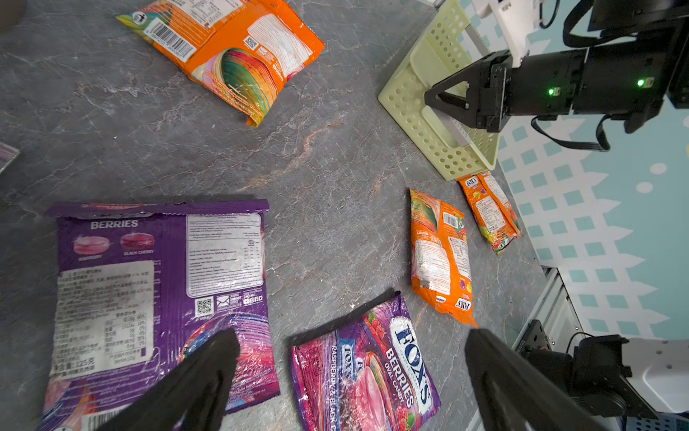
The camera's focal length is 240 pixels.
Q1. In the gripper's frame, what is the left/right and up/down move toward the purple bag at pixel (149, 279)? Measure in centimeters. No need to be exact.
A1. 14 to the left, then 3 down

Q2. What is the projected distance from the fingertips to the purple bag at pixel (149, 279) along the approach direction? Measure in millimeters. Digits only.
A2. 65

